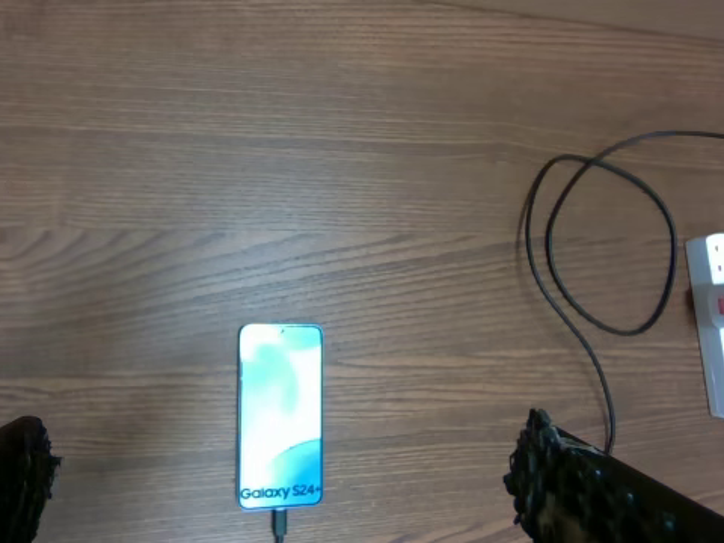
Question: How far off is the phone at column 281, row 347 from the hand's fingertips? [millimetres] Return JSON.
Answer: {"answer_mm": 345}

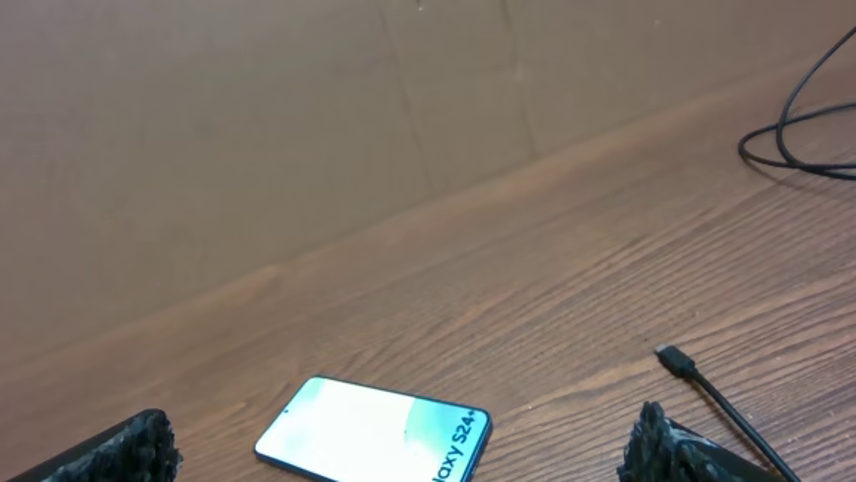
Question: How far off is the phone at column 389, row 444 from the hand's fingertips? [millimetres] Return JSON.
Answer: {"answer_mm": 221}

